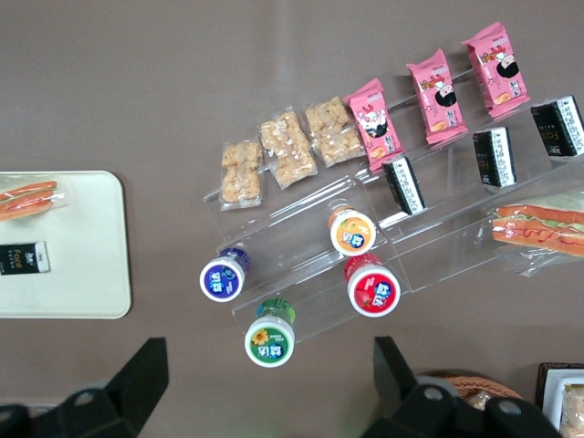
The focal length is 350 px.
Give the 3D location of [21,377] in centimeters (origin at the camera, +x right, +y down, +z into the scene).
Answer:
(-52.6, 30.3, 66.9)

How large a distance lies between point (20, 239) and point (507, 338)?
0.89 meters

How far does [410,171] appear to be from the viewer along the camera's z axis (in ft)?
1.47

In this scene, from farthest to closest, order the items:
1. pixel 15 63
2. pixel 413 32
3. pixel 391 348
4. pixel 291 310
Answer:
pixel 15 63
pixel 413 32
pixel 291 310
pixel 391 348

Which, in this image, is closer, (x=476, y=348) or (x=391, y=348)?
(x=391, y=348)

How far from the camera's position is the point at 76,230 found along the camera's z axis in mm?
623

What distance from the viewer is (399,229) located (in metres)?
0.59

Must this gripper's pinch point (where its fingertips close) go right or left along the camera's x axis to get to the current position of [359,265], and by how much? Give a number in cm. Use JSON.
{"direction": "right", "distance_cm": 8.5}

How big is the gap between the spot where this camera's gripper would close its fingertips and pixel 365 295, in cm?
24.1

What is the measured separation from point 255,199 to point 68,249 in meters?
0.36

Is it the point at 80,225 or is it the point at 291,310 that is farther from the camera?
the point at 80,225

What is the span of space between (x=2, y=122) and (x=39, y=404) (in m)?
0.53

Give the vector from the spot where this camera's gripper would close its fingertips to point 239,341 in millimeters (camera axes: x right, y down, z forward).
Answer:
(-93, 170, 485)

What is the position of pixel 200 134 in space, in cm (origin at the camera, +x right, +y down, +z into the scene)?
(-16.2, -14.4, 59.5)

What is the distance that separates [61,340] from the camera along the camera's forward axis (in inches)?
25.79

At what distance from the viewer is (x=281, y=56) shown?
1.877 feet

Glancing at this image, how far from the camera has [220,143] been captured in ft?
1.95

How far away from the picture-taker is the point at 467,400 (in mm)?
602

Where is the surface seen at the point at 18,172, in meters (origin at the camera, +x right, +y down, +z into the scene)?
(-0.485, -0.082, 0.609)

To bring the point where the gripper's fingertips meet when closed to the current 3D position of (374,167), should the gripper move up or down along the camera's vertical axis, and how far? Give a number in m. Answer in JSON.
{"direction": "up", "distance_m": 0.133}

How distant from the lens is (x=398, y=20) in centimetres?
55.6

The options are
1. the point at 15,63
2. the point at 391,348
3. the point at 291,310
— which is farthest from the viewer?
the point at 15,63

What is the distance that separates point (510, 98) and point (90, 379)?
86.3 cm

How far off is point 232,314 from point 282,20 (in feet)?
1.66

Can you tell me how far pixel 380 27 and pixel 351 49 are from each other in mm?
56

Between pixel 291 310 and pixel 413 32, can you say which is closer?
pixel 291 310

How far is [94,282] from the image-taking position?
0.63 metres
